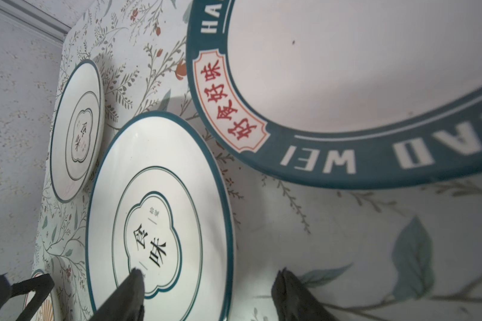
Straight-line distance, gripper fingertips to the glossy round teal-rimmed plate at (x=347, y=91), in cm? A rough figure will do. Return JSON.

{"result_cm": 10}

